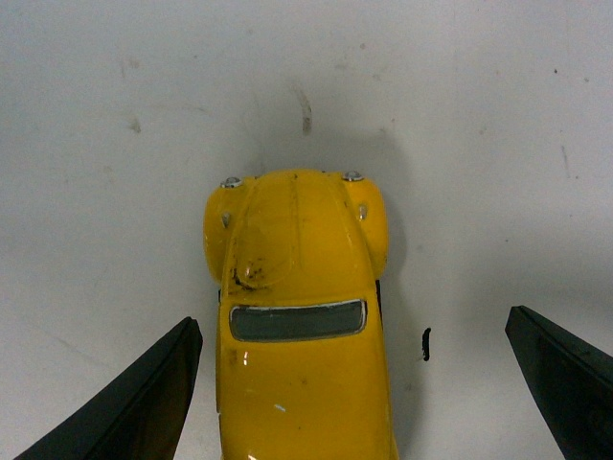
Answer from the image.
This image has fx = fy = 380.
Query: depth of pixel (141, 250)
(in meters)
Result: The range from the camera to pixel (141, 250) is 0.11 m.
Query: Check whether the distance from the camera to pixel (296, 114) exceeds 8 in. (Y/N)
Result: N
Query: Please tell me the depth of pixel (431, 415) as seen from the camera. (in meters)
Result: The camera is separated from pixel (431, 415) by 0.12 m.
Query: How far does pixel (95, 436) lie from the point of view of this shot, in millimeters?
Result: Along the camera's viewing axis, pixel (95, 436) is 64 mm out.
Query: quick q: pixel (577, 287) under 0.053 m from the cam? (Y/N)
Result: N
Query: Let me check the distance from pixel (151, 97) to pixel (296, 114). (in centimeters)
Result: The distance of pixel (151, 97) from pixel (296, 114) is about 4 cm.
